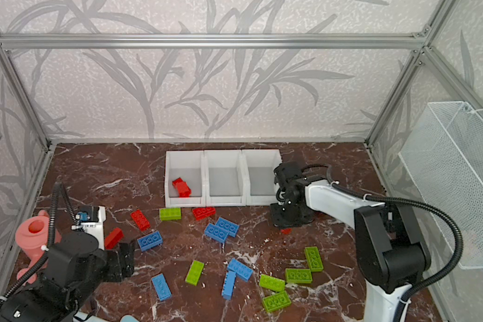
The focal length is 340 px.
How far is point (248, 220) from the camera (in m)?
1.026
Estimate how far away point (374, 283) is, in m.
0.555
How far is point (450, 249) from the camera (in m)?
0.750
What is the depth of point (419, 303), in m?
0.871
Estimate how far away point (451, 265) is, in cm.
51.1
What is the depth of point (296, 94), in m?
1.132
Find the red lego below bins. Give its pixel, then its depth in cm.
(201, 213), 102.1 cm
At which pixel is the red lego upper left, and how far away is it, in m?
(143, 223), 0.998 m
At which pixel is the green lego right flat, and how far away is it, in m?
(293, 274), 0.896 m
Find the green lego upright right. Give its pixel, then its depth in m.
(315, 264), 0.916 m
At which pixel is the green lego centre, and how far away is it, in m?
(192, 276), 0.908 m
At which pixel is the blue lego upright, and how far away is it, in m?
(229, 286), 0.871 m
